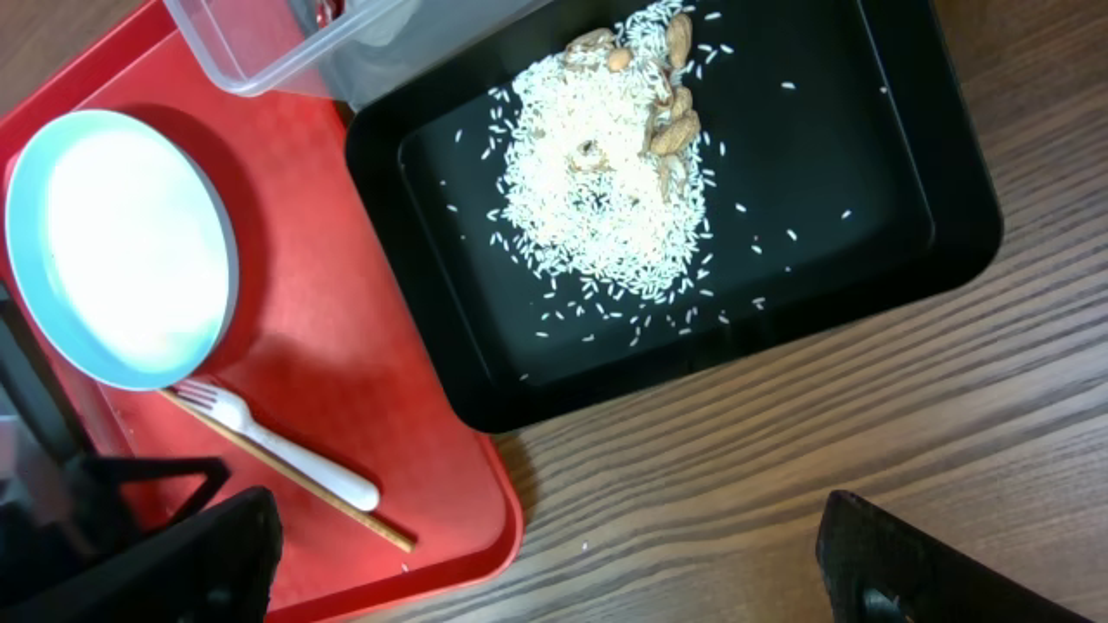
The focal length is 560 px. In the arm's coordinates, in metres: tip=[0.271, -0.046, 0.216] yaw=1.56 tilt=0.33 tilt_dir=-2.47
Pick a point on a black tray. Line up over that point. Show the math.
Black tray: pixel (856, 144)
Spot straight below the gripper: (637, 305)
Offset right in the picture ~ 0.103 m
Offset up in the picture ~ 0.084 m
Picture right, in the arm's axes = (cos(yaw), sin(yaw)) = (cos(1.56), sin(1.56)) = (0.011, 1.000)
Picture up, in the arm's axes = (-sin(yaw), cos(yaw)) = (-1.000, 0.011)
Move = offset right * picture right + offset up * picture up = 0.103 * (0.011, 1.000) + 0.084 * (-1.000, 0.011) = (-0.083, 0.104) m
Goal = tip + move = (0.271, -0.046) + (-0.083, 0.104) = (0.188, 0.058) m
Length of the move = sqrt((-0.083)**2 + 0.104**2) = 0.133 m
Lined up before the move (within 0.02 m)? 0.133 >= 0.02, so no
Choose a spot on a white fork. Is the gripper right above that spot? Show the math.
White fork: pixel (210, 398)
Spot straight below the gripper: (637, 305)
Offset right in the picture ~ -0.292 m
Offset up in the picture ~ -0.078 m
Picture right, in the arm's axes = (cos(yaw), sin(yaw)) = (cos(1.56), sin(1.56)) = (0.011, 1.000)
Picture up, in the arm's axes = (-sin(yaw), cos(yaw)) = (-1.000, 0.011)
Move = offset right * picture right + offset up * picture up = -0.292 * (0.011, 1.000) + (-0.078) * (-1.000, 0.011) = (0.075, -0.293) m
Goal = tip + move = (0.271, -0.046) + (0.075, -0.293) = (0.346, -0.339) m
Length of the move = sqrt(0.075**2 + (-0.293)**2) = 0.302 m
Lined up (within 0.02 m)? 0.302 >= 0.02, so no
